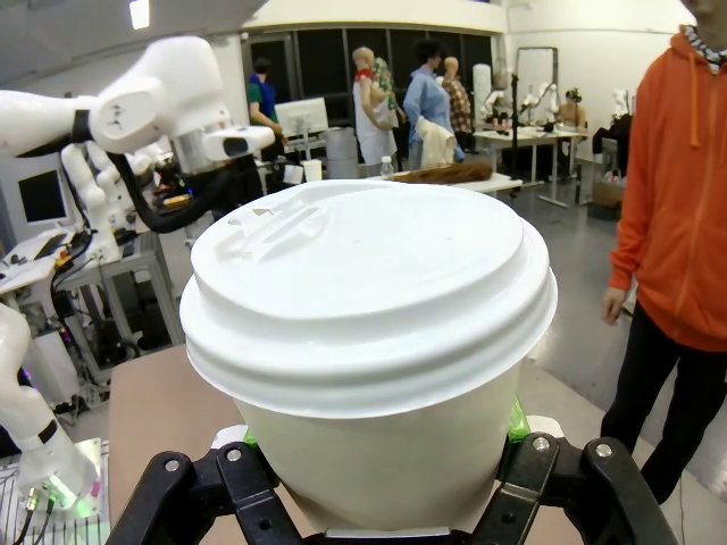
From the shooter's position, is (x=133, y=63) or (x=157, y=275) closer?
(x=157, y=275)

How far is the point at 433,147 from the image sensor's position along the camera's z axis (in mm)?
2679

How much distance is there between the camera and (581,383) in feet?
6.13

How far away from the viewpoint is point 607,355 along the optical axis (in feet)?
6.61

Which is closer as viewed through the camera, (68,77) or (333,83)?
(68,77)

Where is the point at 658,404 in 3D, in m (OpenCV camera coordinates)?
(1.452, 0.614, 1.612)

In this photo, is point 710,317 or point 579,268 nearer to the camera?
point 710,317

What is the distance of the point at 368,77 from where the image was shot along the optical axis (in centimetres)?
291.6

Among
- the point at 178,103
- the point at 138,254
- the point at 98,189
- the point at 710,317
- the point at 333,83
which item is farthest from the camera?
the point at 333,83

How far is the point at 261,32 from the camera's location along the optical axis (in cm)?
546.3

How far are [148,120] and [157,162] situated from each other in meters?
1.87

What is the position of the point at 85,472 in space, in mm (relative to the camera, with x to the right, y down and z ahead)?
(-585, 405, 663)

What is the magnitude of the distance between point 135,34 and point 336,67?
3234 mm

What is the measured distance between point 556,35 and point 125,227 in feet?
21.53

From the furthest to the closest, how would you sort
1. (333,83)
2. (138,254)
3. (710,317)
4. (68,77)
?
1. (333,83)
2. (68,77)
3. (138,254)
4. (710,317)

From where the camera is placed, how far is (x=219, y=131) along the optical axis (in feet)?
1.49

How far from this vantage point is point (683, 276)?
0.70m

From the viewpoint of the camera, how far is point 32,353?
175.7 cm

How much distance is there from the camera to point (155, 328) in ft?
7.57

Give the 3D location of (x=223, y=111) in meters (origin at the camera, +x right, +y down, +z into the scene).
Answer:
(-0.174, -0.208, 0.464)

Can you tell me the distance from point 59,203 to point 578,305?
11.925 ft

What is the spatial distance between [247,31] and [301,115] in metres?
2.17

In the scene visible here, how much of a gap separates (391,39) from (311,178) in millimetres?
5533
